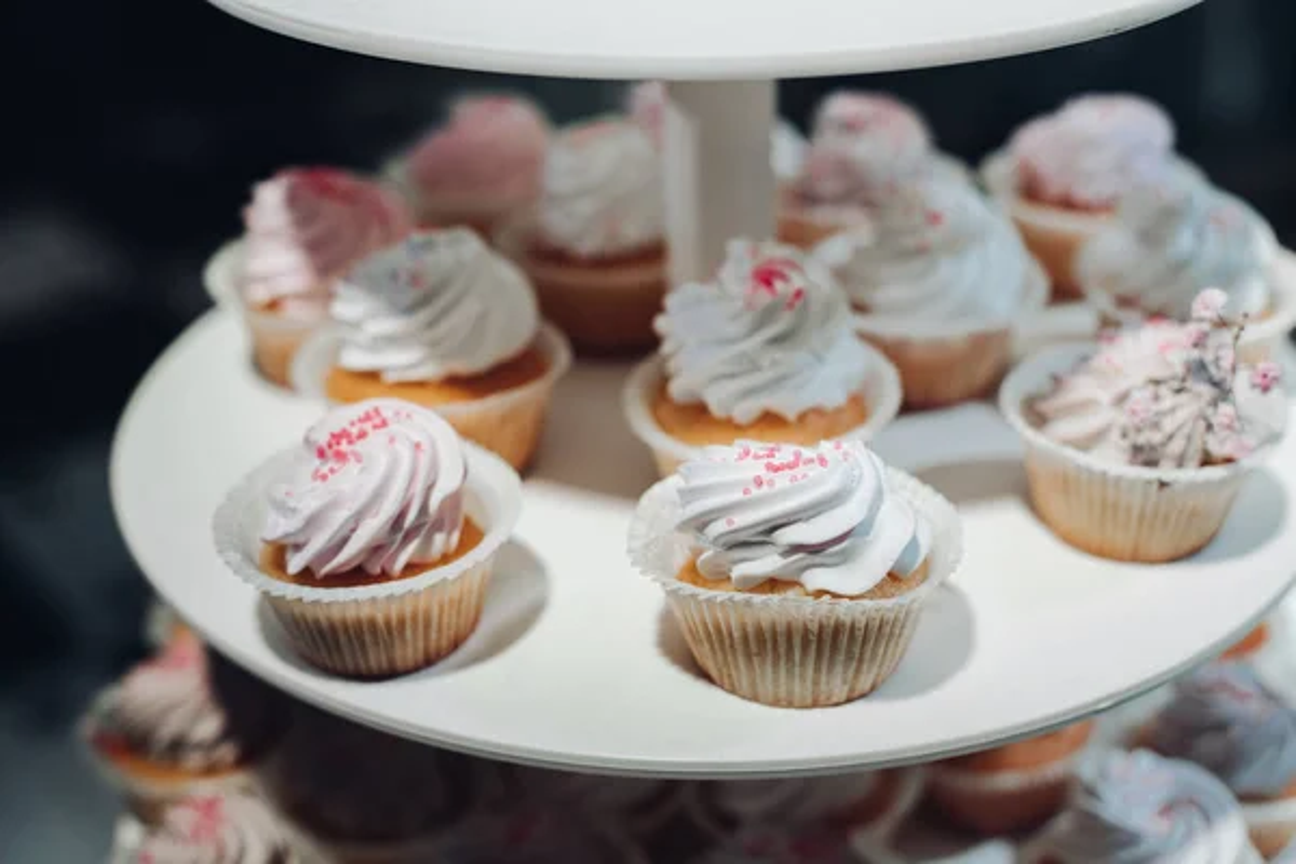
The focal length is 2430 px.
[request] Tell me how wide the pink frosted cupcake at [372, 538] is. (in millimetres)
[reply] 64mm
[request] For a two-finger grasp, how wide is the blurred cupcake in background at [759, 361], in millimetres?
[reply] 59mm
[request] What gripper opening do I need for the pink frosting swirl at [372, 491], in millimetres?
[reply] 48mm
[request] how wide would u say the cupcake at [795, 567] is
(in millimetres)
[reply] 67mm
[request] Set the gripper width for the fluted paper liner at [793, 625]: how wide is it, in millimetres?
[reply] 62mm
